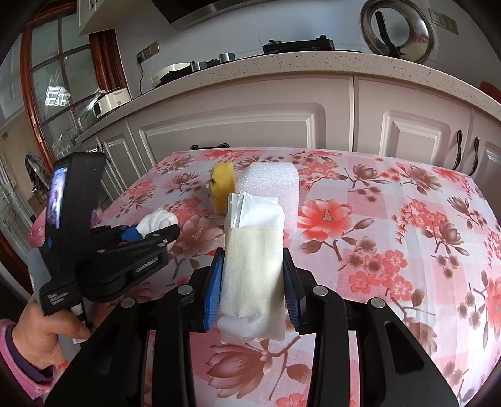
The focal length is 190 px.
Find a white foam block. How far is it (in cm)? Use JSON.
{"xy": [277, 180], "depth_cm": 18.4}
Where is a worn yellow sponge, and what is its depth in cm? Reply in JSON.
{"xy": [223, 180], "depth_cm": 23.0}
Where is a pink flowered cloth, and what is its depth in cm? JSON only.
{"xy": [411, 235], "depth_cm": 17.1}
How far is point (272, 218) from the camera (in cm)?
11.2
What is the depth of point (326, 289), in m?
0.075
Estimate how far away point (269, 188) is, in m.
0.182
